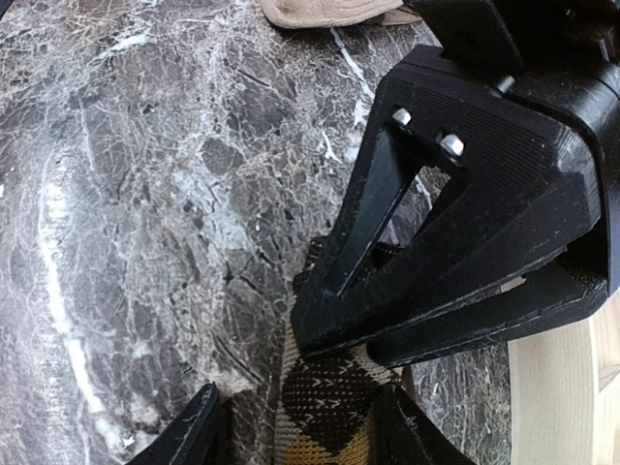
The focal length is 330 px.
[request] Tell me the distance from the viewpoint to the argyle sock seen at 326,411. Use inches. Number only.
[reply] 3.1
[request] Find the distance between the point at 292,38 and the camera. Use inches. Number only.
[reply] 6.6
[request] Out of the point at 316,433 and the point at 404,215, which one is the farther away?
[reply] point at 404,215
[request] Give me the range from the camera to the point at 196,37. Use inches. Number only.
[reply] 5.6
